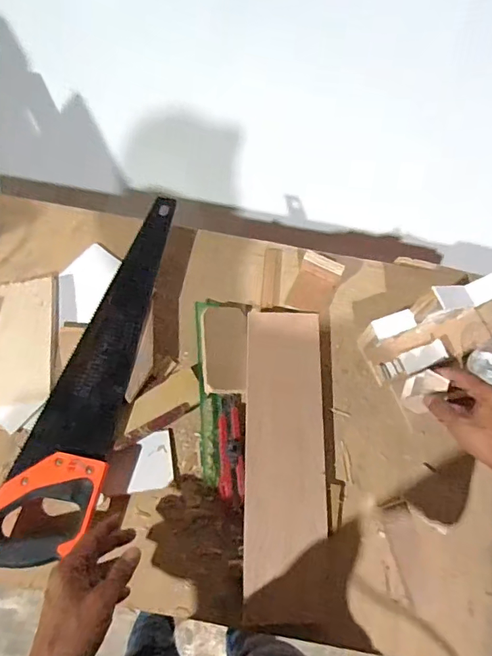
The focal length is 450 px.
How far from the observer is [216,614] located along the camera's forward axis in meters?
0.524

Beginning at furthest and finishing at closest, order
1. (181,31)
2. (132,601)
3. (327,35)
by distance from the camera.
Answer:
(327,35) > (181,31) > (132,601)

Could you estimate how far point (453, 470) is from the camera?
1.972 feet

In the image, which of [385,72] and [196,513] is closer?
[196,513]

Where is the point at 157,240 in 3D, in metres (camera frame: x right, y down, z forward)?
(-0.127, -0.125, 0.649)

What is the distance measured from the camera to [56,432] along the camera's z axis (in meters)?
0.562

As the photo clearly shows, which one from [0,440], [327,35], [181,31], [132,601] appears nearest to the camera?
[132,601]

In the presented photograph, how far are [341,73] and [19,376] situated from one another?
0.933 meters

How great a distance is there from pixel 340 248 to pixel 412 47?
478 mm

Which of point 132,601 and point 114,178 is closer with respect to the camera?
point 132,601

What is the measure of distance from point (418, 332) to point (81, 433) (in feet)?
1.588

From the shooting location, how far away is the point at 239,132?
1.004m

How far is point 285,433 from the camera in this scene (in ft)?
1.901

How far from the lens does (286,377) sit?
59.0 centimetres

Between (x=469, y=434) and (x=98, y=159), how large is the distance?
933 mm

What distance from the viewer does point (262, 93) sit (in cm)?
99.7

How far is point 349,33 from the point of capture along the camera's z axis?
1.033 metres

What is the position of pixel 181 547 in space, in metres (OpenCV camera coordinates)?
(-0.079, 0.270, 0.555)

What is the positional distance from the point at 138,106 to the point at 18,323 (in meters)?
0.601

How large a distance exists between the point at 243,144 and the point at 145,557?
0.841 metres

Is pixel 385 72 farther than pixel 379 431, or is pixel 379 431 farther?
pixel 385 72

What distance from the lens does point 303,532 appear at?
553 millimetres

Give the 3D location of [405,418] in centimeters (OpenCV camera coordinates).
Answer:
(22.2, 12.6, 62.9)
